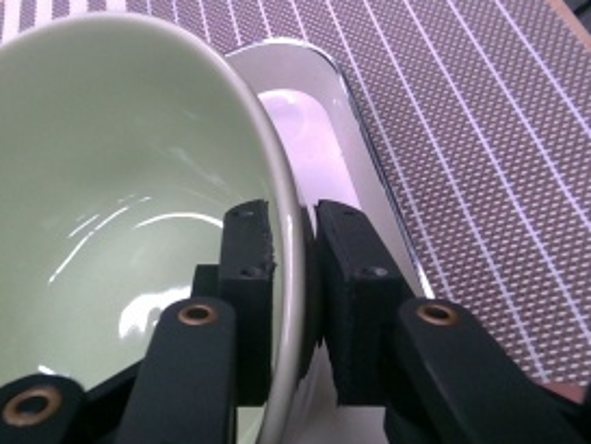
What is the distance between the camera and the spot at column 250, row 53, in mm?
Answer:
Roughly 167 mm.
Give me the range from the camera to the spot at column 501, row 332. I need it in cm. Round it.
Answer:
About 13 cm from the camera.
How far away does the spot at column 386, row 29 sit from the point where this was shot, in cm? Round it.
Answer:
The spot at column 386, row 29 sits about 17 cm away.
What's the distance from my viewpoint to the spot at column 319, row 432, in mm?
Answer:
That's 120 mm.
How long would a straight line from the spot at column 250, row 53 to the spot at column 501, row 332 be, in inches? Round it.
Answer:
Somewhere around 5 in.
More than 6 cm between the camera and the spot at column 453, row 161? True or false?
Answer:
True
